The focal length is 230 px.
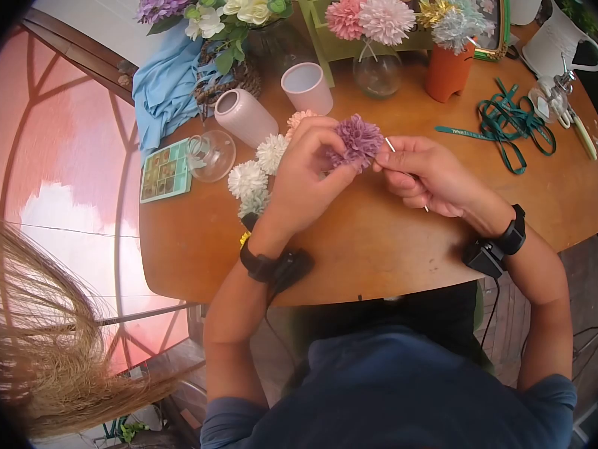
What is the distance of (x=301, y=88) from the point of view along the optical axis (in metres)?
0.291

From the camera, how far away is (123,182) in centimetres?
85.4

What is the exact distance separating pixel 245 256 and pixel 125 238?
0.992 m

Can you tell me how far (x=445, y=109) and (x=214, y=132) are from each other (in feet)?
1.367

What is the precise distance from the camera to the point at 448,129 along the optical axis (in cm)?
28.8

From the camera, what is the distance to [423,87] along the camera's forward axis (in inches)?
11.94

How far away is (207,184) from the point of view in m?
0.424

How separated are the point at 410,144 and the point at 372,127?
46 mm

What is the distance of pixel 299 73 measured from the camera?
0.292 metres

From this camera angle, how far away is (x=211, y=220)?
414mm

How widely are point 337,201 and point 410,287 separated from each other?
16.5 cm

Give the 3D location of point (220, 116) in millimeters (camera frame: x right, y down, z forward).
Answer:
(-109, -149, 282)

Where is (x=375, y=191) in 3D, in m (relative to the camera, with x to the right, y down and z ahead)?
(0.110, -0.048, 0.319)

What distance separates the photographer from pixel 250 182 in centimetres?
35.0

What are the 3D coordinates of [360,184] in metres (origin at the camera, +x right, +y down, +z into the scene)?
(0.089, -0.059, 0.325)

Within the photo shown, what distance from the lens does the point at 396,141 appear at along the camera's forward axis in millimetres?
227
